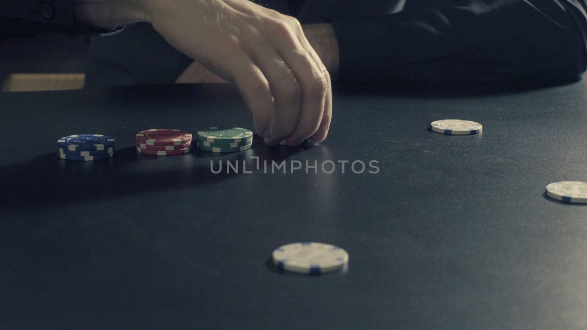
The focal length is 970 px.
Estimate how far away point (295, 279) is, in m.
0.485
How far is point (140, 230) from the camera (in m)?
0.537
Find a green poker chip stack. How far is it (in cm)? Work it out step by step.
Position in the image: (225, 139)
Opposite edges: (197, 139), (252, 139)
Apparent size = 252 − 197 = 55 px
Physical size ≈ 4.0 cm
Depth = focal length × physical size / apparent size = 970 × 4.0 / 55 = 70.5 cm
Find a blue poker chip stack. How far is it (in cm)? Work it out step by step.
Position in the image: (85, 147)
Opposite edges: (58, 148), (113, 146)
Apparent size = √((113 − 58)² + (148 − 146)²) = 55 px
Physical size ≈ 3.8 cm
Depth = focal length × physical size / apparent size = 970 × 3.8 / 55 = 67.0 cm
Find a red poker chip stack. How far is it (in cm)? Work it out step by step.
Position in the image: (163, 141)
Opposite edges: (134, 142), (190, 141)
Apparent size = √((190 − 134)² + (142 − 141)²) = 56 px
Physical size ≈ 4.0 cm
Depth = focal length × physical size / apparent size = 970 × 4.0 / 56 = 69.3 cm
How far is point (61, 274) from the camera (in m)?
0.488
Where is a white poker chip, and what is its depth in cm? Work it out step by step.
Position in the image: (310, 257)
Opposite edges: (273, 257), (348, 258)
Apparent size = √((348 − 273)² + (258 − 257)²) = 75 px
Physical size ≈ 3.8 cm
Depth = focal length × physical size / apparent size = 970 × 3.8 / 75 = 49.1 cm
